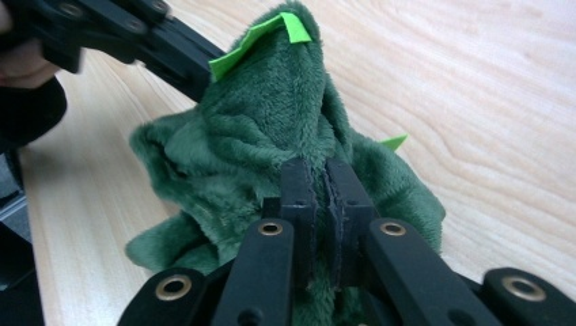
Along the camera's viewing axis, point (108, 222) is 21.2 centimetres out.
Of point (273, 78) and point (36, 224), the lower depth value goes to point (273, 78).
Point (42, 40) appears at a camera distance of 12.6 centimetres.
